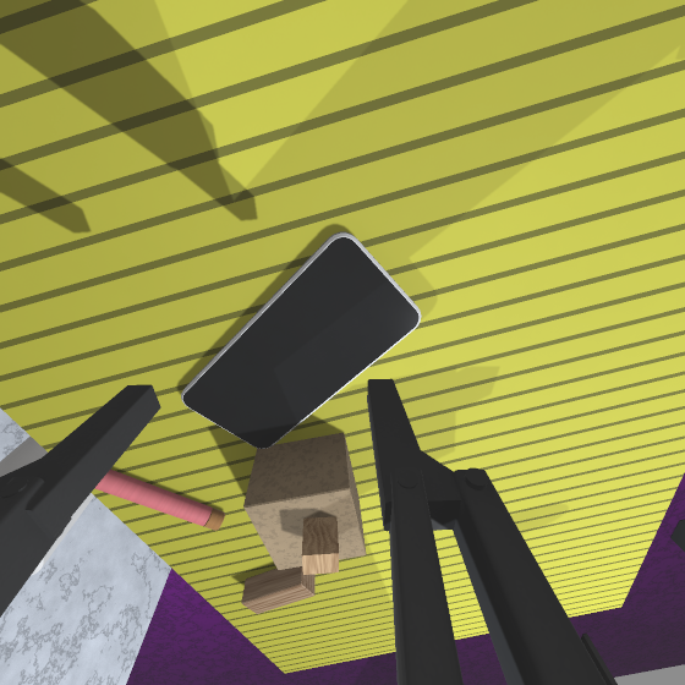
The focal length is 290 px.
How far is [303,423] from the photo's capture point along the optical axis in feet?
0.746

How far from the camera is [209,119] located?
0.136m

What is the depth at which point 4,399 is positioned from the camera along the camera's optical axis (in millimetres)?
199

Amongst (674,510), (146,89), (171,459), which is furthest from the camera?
(674,510)

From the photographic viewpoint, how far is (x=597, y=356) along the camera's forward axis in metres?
0.217

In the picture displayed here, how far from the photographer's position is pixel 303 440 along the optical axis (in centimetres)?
23.3

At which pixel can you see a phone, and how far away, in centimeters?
(303, 344), 18.6 centimeters

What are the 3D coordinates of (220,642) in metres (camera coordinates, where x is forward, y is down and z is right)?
(1.792, 1.844, -0.747)

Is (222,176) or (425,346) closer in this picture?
(222,176)

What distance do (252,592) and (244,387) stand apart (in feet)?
0.866

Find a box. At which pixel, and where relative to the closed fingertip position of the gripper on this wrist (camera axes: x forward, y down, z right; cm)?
(302, 494), offset (8.6, 8.1, 0.3)

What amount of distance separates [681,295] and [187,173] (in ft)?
1.038

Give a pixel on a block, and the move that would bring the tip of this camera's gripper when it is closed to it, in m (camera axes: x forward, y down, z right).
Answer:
(319, 546), offset (0.080, 0.111, 0.015)

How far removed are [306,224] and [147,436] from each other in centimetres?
19.7

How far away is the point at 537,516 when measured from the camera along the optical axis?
0.311 metres

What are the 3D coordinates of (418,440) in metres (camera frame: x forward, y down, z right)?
(0.245, 0.083, 0.064)

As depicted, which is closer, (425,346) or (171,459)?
(425,346)

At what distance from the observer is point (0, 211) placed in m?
0.148

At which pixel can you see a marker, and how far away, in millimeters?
[160, 499], 240 millimeters

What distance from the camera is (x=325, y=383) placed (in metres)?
0.201

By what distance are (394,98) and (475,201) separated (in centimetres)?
6.6
